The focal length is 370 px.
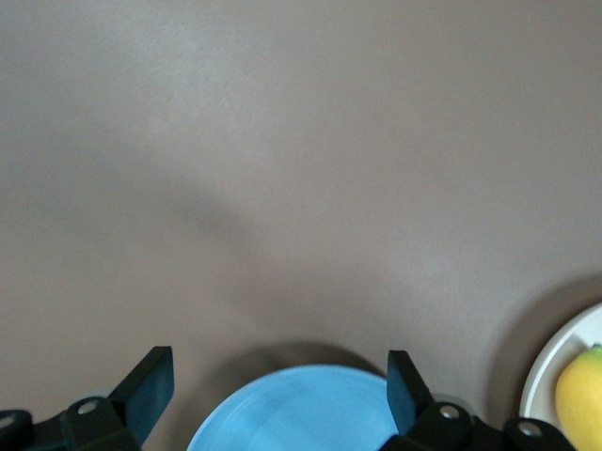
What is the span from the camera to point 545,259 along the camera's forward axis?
279 millimetres

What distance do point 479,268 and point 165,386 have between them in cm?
23.4

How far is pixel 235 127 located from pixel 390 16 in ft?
0.443

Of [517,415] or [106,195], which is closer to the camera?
[106,195]

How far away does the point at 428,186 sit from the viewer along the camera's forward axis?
0.269 meters

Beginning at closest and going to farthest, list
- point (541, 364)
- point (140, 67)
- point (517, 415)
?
point (140, 67)
point (541, 364)
point (517, 415)

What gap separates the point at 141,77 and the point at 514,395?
36.9 centimetres

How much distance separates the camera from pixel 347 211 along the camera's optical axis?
267 millimetres

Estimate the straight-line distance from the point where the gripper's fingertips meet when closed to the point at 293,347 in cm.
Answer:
11.4

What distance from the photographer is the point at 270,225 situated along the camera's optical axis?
26.5cm

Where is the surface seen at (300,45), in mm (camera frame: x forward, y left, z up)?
(254, 2, 129)

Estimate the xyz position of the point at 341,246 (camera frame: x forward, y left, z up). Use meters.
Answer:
(0.270, -0.028, -0.013)

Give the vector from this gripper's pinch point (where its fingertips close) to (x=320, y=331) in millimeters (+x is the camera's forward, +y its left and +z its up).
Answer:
(110, -23, -14)

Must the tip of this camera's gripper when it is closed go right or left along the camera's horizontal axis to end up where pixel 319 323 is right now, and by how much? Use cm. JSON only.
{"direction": "right", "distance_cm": 2.2}

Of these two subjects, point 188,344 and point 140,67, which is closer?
point 140,67

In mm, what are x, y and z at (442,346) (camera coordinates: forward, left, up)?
(281, -107, -91)

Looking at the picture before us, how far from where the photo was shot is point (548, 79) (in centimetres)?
26.7

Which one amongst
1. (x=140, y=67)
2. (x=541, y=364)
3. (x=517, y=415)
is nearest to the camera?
(x=140, y=67)

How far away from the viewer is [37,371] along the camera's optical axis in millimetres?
265

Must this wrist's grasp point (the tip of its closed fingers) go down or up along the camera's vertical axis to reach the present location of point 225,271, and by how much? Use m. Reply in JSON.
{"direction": "up", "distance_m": 0.032}

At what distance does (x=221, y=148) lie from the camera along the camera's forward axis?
0.845 feet

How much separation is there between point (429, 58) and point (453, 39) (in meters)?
0.022

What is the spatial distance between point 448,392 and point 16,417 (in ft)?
0.912

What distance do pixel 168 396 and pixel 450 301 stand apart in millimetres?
213

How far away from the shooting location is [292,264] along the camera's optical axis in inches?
10.58

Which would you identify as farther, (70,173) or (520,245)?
(520,245)

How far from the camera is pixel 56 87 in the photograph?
0.811ft
